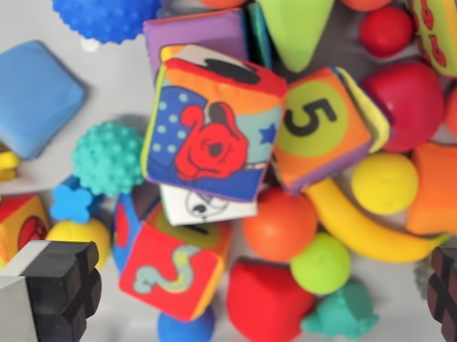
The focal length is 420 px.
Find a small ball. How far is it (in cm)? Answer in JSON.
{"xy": [385, 180], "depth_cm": 38.2}
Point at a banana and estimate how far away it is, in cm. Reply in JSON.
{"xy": [380, 243], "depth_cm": 42.5}
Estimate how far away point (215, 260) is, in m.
0.38
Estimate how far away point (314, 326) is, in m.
0.45
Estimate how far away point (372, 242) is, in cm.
42.3
